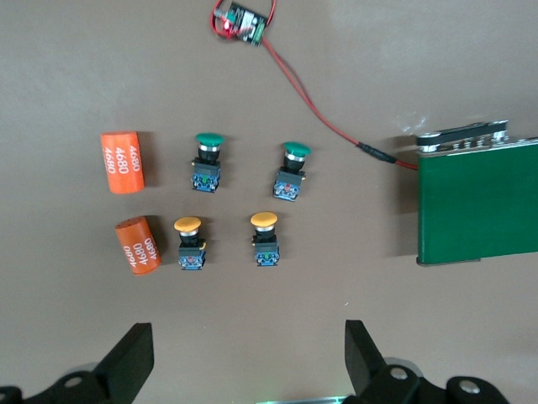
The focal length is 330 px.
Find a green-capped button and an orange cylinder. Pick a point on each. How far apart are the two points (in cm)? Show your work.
Green-capped button: at (208, 139), depth ~ 43.7 cm
Orange cylinder: at (120, 145), depth ~ 43.0 cm
Gap across the image ~ 11.5 cm
Depth gap = 43.7 - 43.0 = 0.7 cm
Distance = sqrt(gap across the image**2 + depth gap**2) = sqrt(11.5**2 + 0.7**2) = 11.5 cm
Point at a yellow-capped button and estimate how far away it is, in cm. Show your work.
Pixel: (189, 223)
Opposite edges: (175, 224), (200, 224)
Span in pixels = 200 - 175 = 25 px
Real span ~ 3.7 cm
Distance = focal length * real span / span in pixels = 330 * 3.7 / 25 = 48.8 cm
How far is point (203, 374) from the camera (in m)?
0.61
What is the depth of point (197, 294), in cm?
55.0
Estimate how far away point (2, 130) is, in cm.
46.5
